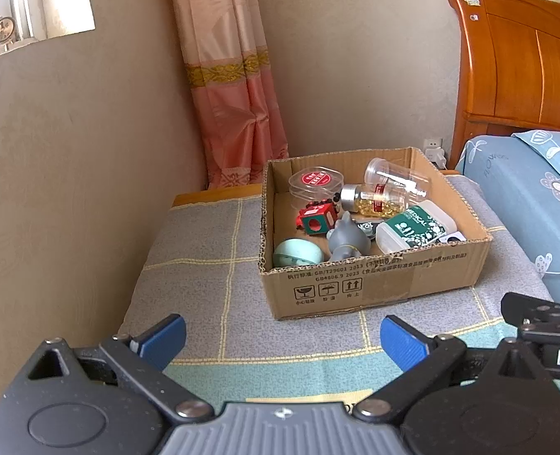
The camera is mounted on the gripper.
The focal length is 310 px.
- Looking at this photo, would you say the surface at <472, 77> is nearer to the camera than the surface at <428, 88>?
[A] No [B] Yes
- B
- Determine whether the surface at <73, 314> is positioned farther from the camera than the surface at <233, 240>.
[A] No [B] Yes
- A
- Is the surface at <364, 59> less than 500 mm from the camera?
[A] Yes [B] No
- B
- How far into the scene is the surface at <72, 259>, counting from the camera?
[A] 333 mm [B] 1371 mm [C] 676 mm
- A
